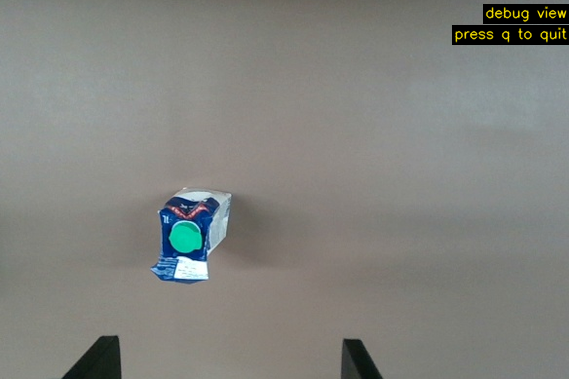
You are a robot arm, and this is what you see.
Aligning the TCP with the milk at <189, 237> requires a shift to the left.
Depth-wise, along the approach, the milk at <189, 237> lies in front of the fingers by 24 cm.
